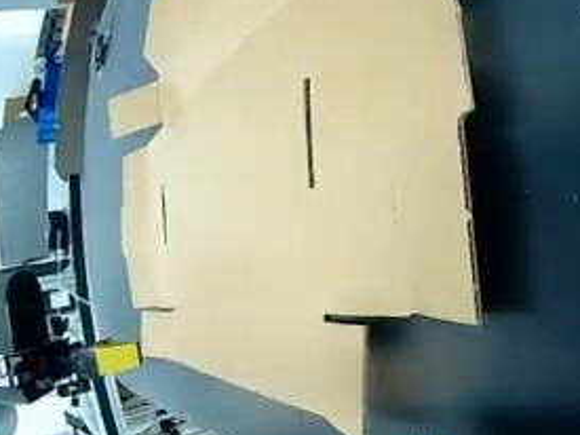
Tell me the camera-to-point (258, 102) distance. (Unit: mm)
207 mm
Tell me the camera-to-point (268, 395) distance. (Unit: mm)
194 mm
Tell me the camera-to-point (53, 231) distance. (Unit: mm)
1409 mm
